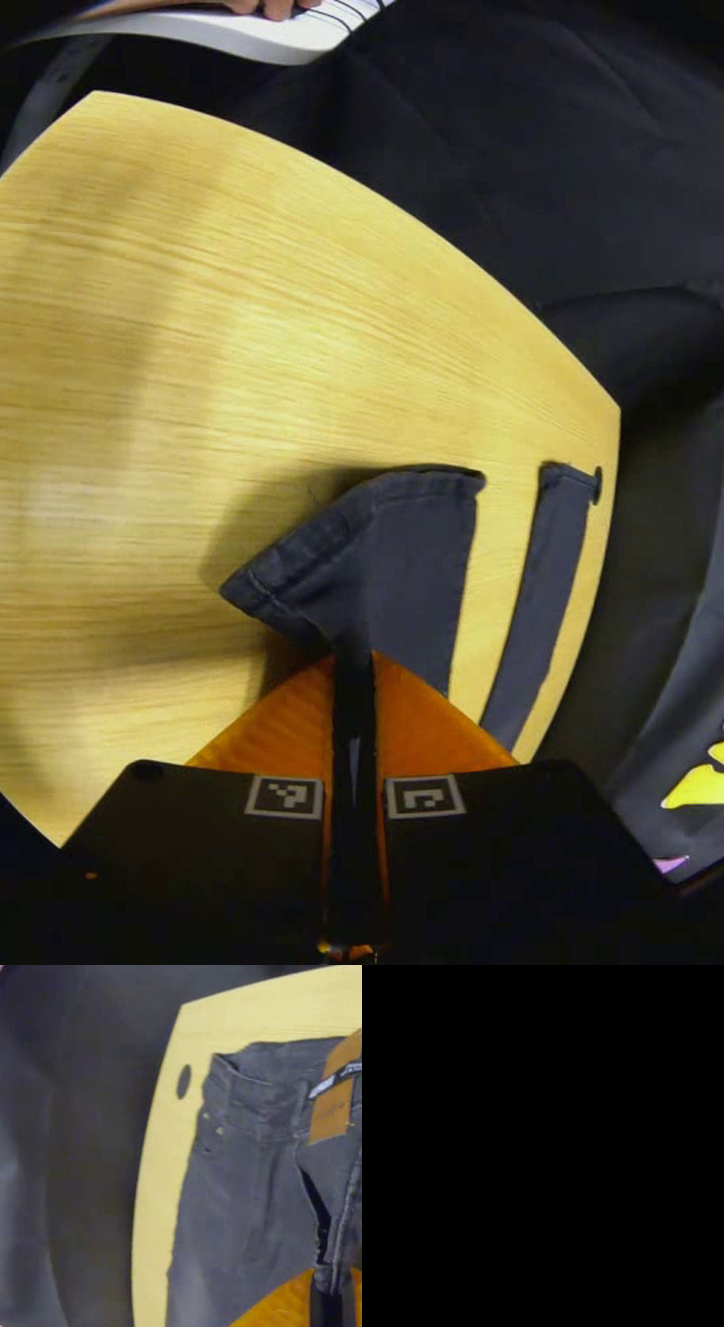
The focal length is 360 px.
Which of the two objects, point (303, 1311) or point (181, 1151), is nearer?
point (303, 1311)

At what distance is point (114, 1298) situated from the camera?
780 millimetres

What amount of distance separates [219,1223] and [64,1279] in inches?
21.80

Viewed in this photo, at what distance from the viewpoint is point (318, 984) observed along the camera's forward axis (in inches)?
9.65

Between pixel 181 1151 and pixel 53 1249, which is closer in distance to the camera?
pixel 181 1151

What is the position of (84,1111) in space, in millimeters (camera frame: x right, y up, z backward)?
(-193, 69, -658)

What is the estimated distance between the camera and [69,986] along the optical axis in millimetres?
580

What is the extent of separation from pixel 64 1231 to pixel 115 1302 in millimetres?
250

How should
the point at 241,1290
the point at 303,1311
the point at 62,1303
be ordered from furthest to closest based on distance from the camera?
1. the point at 62,1303
2. the point at 241,1290
3. the point at 303,1311

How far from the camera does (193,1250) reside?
1.285 feet

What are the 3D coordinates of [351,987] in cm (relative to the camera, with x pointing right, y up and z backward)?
(11.5, 13.4, -20.7)

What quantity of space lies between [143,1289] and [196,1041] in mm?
563

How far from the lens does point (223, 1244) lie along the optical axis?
0.327 metres

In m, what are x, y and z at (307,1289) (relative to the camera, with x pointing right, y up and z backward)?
(0.041, -0.061, -0.112)

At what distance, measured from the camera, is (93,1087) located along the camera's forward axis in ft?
2.147

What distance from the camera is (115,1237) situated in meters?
0.752

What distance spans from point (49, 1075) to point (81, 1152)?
17.7cm

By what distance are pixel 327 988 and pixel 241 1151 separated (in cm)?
17.7

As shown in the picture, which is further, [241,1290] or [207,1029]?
[207,1029]

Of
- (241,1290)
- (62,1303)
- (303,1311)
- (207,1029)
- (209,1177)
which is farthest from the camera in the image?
(62,1303)

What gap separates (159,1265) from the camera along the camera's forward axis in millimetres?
583

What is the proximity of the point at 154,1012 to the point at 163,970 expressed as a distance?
96 mm

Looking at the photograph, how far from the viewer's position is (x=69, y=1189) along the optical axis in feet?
2.236
